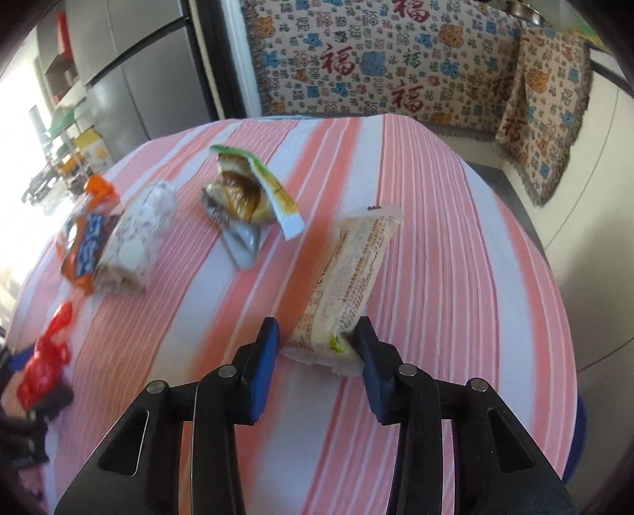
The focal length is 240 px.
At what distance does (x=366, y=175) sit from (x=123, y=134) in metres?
1.421

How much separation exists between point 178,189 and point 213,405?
0.758ft

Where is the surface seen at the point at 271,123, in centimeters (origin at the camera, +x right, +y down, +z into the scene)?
(-5.9, -18.8, 29.3)

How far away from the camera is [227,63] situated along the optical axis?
2.004ft

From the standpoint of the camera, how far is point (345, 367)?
10.5 centimetres

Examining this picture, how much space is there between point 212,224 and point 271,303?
9.0cm

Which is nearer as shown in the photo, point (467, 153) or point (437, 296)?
point (437, 296)

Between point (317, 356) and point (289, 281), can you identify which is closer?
point (317, 356)

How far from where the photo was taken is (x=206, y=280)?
0.152 metres

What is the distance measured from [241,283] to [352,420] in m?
0.102

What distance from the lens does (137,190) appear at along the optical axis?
0.799 feet

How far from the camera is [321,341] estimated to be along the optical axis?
10.8 cm

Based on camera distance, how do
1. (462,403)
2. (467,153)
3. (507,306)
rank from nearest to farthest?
1. (462,403)
2. (507,306)
3. (467,153)

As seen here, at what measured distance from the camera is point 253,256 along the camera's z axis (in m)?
0.159

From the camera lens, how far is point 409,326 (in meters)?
0.125

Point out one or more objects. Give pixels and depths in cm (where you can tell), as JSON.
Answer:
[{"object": "long pale snack wrapper", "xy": [349, 273]}, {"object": "crumpled green-edged packet", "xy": [246, 197], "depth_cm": 14.4}]

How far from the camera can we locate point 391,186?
19.2 centimetres

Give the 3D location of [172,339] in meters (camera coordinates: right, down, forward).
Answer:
(-0.089, 0.049, 0.130)
